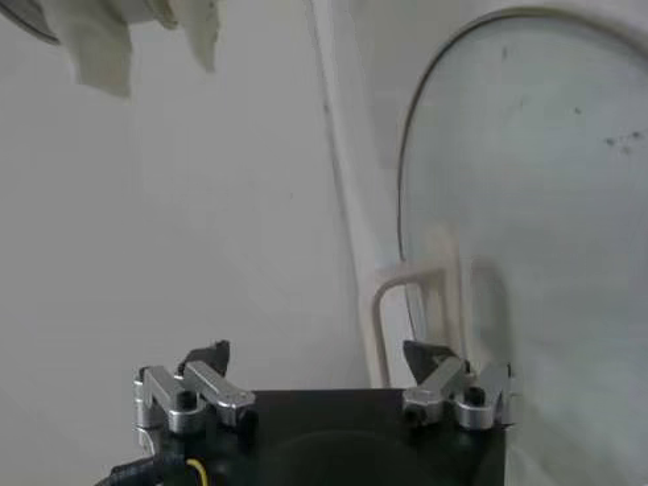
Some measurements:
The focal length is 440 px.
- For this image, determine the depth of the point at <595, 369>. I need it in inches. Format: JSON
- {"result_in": 6.4}
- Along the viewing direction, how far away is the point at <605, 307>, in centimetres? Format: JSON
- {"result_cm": 15.2}
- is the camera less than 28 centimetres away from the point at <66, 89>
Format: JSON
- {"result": false}
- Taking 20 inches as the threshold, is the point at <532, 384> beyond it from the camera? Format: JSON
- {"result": false}
